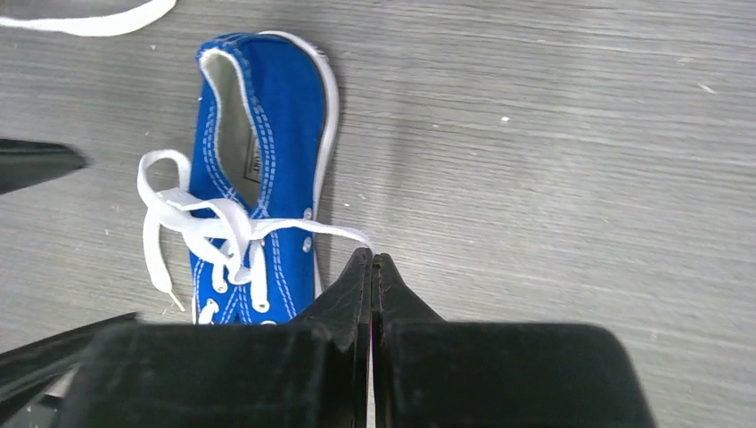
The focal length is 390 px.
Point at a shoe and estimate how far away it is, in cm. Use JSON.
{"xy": [240, 207], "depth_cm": 18.4}
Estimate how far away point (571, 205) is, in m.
0.216
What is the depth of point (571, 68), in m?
0.195
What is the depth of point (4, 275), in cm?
30.6
